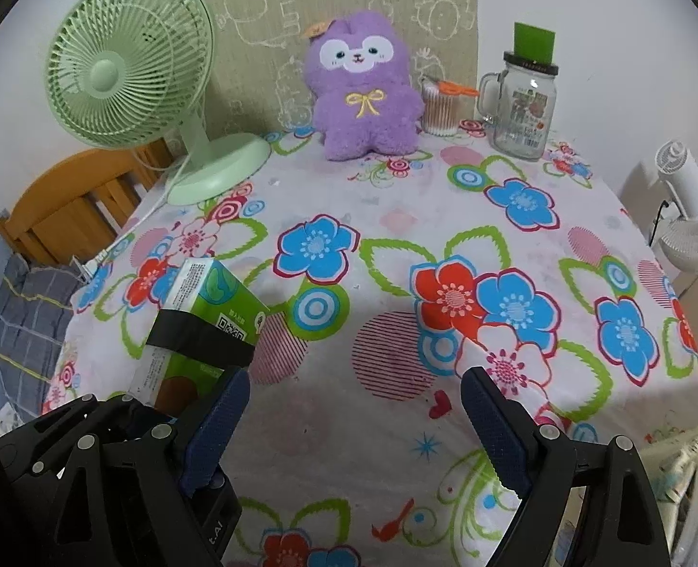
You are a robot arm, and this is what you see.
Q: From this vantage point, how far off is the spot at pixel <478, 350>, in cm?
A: 17.8 centimetres
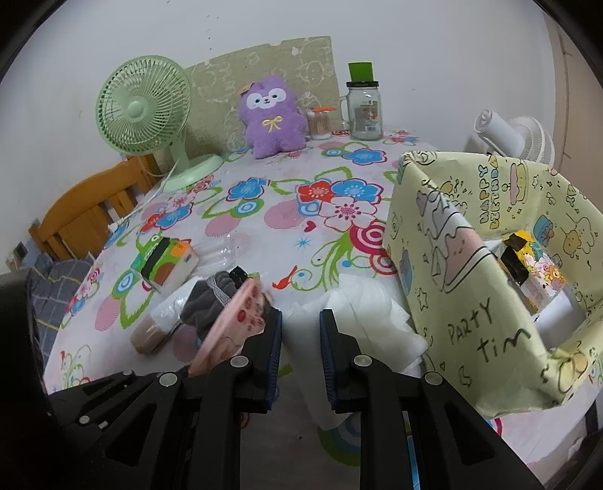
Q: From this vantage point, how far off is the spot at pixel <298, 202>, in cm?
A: 29.8 centimetres
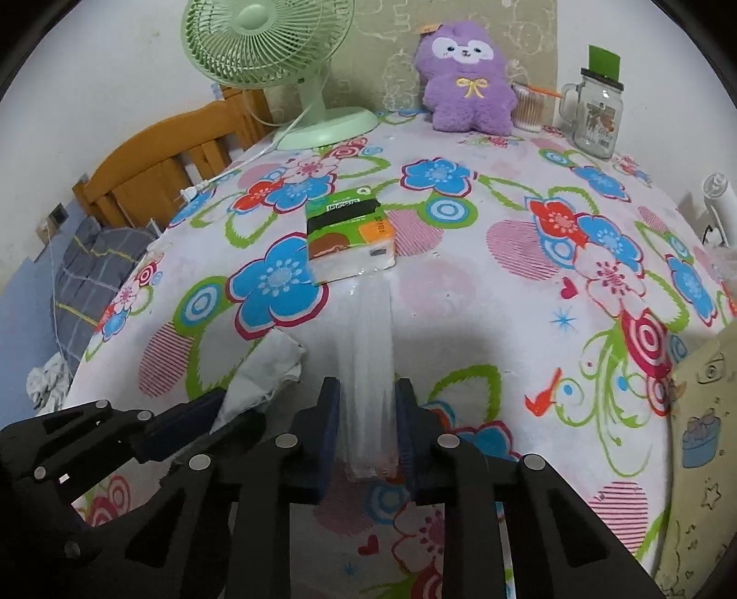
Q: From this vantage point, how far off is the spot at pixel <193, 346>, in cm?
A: 16.4 centimetres
